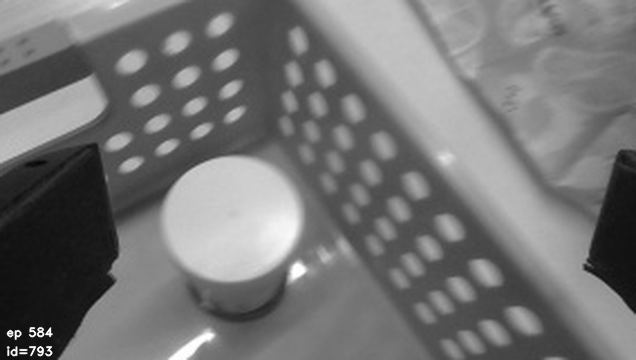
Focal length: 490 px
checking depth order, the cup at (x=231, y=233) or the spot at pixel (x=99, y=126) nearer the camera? cup at (x=231, y=233)
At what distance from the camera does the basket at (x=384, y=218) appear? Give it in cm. 16.1
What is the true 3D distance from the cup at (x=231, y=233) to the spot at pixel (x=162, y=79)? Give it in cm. 6.0
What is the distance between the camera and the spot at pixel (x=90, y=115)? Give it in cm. 16.4
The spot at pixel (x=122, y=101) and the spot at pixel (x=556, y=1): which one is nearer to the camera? spot at pixel (x=122, y=101)
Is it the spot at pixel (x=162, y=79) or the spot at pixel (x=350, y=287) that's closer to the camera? spot at pixel (x=162, y=79)
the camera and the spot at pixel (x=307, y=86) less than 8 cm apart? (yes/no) no
